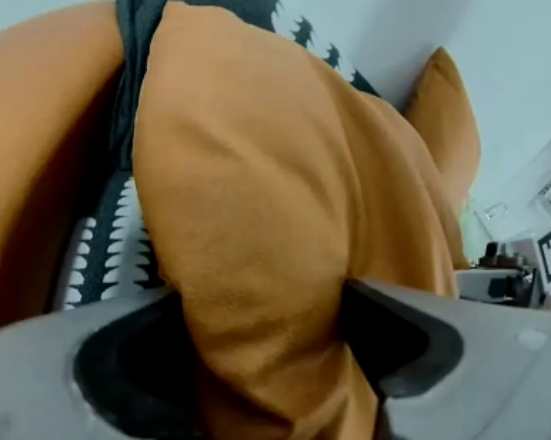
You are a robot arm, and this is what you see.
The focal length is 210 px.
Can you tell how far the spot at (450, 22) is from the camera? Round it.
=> The camera sees the spot at (450, 22) at a depth of 26 centimetres.
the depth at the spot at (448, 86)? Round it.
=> In this image, the depth of the spot at (448, 86) is roughly 32 centimetres.
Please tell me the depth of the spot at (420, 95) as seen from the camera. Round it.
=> The spot at (420, 95) lies at roughly 35 centimetres from the camera.
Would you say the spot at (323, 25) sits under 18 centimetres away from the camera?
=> no
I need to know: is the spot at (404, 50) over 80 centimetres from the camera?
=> no
